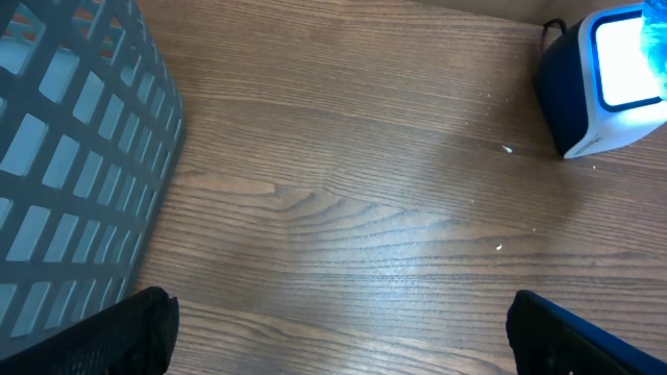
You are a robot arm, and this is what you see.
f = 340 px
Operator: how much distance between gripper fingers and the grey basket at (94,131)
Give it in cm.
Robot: roughly 17.4cm
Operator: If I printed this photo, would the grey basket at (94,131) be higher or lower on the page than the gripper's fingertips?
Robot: higher
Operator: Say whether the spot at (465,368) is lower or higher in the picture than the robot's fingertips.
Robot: lower
